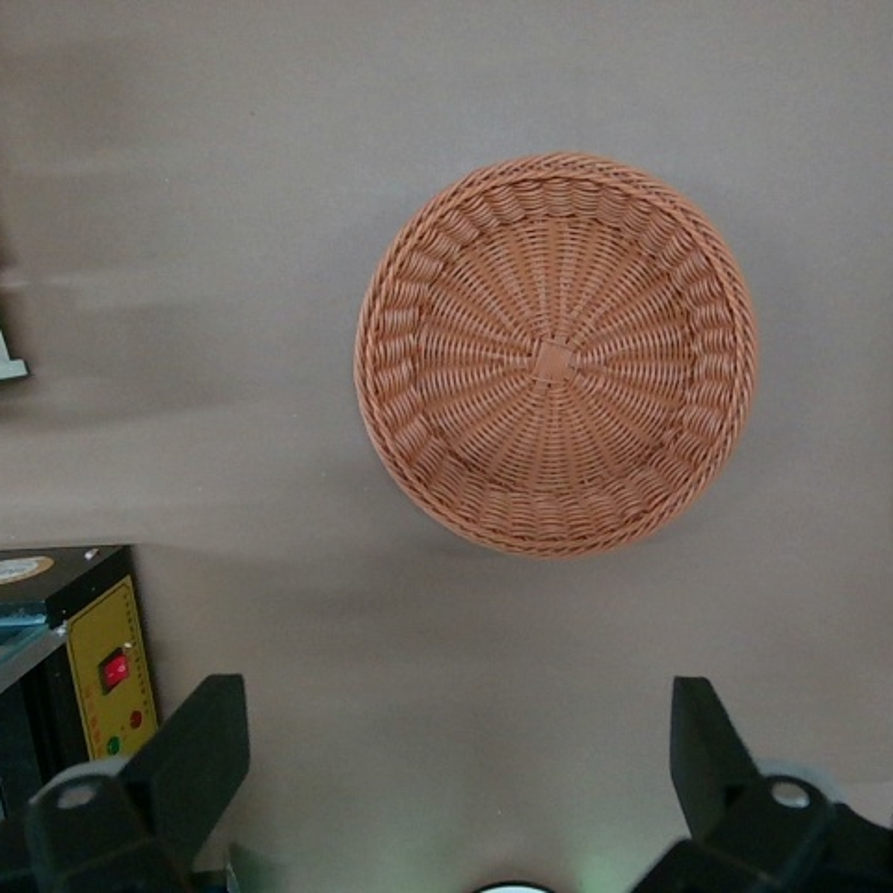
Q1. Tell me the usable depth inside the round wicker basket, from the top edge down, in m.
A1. 0.047

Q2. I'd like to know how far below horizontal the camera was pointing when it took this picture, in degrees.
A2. 77

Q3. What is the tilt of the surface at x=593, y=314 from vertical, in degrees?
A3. 89

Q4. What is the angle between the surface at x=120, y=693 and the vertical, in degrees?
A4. 0

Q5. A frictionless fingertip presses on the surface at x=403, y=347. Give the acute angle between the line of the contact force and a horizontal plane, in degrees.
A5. 36

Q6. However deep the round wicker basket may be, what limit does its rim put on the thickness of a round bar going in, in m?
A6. 0.275

